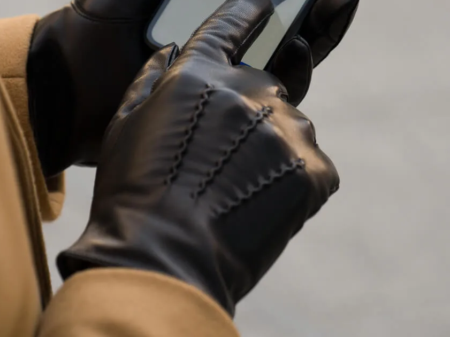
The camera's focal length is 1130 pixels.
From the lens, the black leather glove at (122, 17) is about 24.6 inches away.
